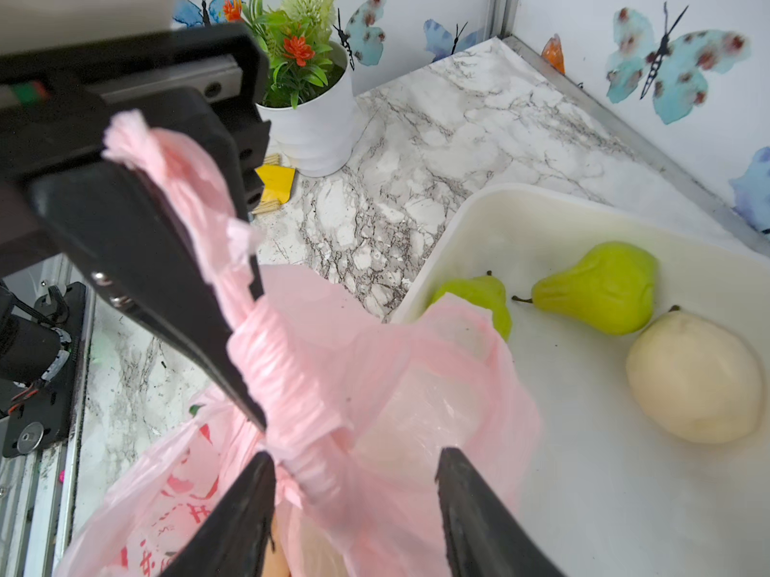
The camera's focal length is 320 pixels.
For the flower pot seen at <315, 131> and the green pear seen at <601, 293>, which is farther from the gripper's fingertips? the flower pot
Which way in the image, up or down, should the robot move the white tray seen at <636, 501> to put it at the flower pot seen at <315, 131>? up
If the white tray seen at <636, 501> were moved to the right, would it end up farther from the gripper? yes
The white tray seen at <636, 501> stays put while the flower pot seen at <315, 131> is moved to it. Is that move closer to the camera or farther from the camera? closer
